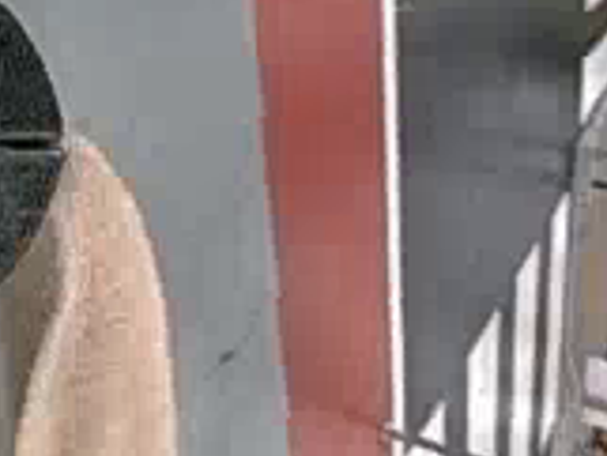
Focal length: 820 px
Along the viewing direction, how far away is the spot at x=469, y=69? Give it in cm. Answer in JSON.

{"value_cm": 386.4}

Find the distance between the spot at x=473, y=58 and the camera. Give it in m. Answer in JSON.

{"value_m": 3.915}

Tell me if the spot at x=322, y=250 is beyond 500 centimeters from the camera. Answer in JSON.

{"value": false}

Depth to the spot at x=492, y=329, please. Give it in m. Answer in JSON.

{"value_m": 4.917}

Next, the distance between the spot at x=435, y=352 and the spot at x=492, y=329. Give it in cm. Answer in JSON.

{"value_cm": 101.8}

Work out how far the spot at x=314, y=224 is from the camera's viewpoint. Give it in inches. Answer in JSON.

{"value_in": 107.2}

